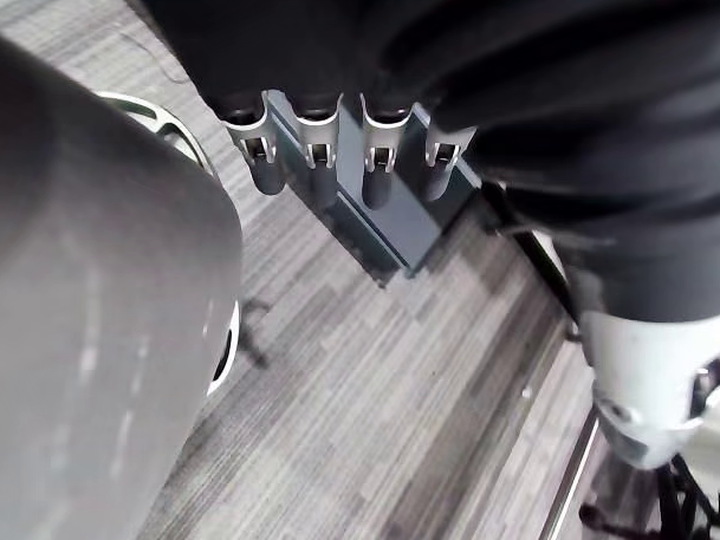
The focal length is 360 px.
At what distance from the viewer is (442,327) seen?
81.6cm

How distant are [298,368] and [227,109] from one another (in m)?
0.602

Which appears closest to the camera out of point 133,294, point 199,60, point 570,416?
point 199,60

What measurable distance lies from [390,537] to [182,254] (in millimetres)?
789

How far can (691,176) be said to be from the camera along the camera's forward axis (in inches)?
2.16

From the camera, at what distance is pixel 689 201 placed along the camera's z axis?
58 millimetres

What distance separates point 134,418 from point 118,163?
7.4 centimetres

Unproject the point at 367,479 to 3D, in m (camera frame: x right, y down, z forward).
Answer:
(0.014, 0.409, 0.685)

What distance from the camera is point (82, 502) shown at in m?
0.091

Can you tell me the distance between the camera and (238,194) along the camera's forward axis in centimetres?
64.7

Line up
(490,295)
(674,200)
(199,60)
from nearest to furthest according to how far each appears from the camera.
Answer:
(674,200), (199,60), (490,295)

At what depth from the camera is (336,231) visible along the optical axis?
724 mm

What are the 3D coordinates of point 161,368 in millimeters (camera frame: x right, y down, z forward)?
(-63, 31, 114)

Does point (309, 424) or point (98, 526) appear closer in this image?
point (98, 526)

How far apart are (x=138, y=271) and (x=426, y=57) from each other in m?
0.093

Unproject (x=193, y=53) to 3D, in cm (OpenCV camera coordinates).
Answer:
(-3.5, -4.5, 7.7)

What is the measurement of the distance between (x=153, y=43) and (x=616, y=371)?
764 millimetres

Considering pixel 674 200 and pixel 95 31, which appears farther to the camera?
pixel 95 31

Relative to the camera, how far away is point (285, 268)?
668 mm

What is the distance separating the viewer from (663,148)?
5.3 cm

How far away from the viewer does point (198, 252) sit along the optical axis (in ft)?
0.427

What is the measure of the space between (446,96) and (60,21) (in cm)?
74.9

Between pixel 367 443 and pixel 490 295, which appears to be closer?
pixel 367 443
